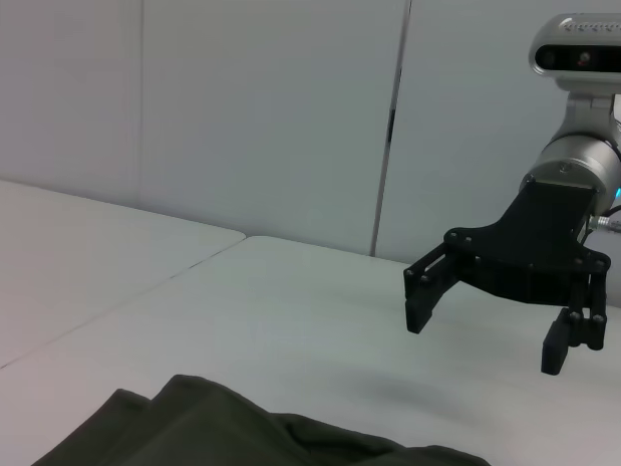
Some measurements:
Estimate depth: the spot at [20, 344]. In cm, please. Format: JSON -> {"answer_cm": 50.8}
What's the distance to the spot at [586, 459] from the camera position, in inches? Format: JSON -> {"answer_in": 17.2}
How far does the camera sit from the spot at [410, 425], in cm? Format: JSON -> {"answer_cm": 45.6}
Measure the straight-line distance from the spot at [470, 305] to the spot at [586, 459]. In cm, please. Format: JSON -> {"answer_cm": 27.3}
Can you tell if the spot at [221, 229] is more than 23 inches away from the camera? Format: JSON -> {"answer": true}
